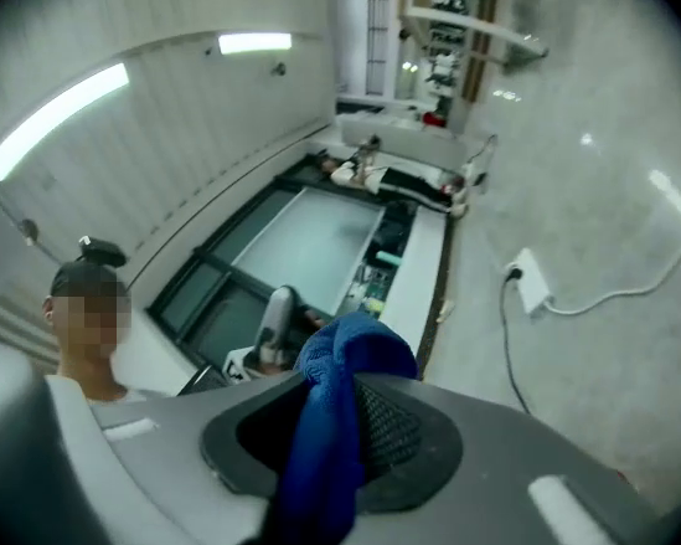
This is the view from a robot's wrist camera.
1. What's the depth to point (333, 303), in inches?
Point (333, 303) lies at roughly 62.9 inches from the camera.
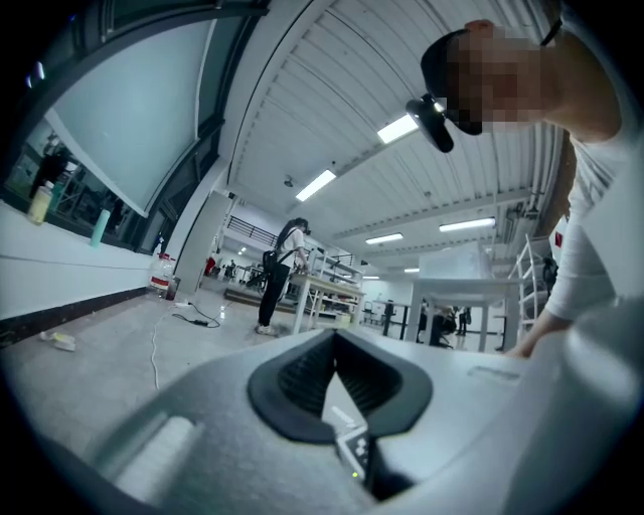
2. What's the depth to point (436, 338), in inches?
Point (436, 338) lies at roughly 72.9 inches from the camera.
